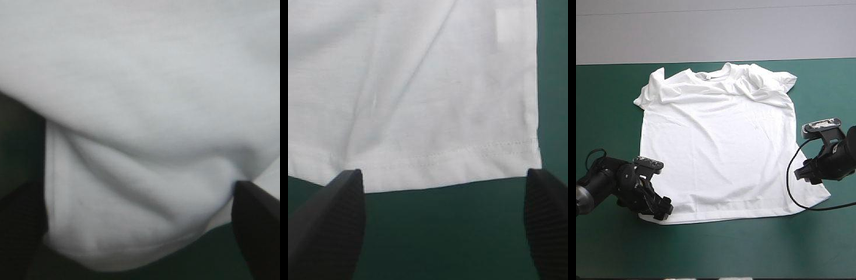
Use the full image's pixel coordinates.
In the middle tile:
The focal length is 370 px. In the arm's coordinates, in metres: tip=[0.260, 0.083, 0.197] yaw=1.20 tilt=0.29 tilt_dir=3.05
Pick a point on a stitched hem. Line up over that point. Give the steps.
Stitched hem: pixel (446, 153)
Spot straight below the gripper: (454, 134)
Offset right in the picture ~ -0.005 m
Offset up in the picture ~ -0.013 m
Picture right, in the arm's axes = (cos(yaw), sin(yaw)) = (cos(1.20), sin(1.20)) = (0.362, 0.932)
Picture up, in the arm's axes = (-sin(yaw), cos(yaw)) = (-0.932, 0.362)
Move = offset right * picture right + offset up * picture up = -0.005 * (0.362, 0.932) + (-0.013) * (-0.932, 0.362) = (0.010, -0.009) m
New position = tip + move = (0.260, 0.083) + (0.010, -0.009) = (0.270, 0.074) m
Length of the move = sqrt(0.010**2 + (-0.009)**2) = 0.013 m
Lined up before moving (within 0.02 m)? 0.013 < 0.02, so yes
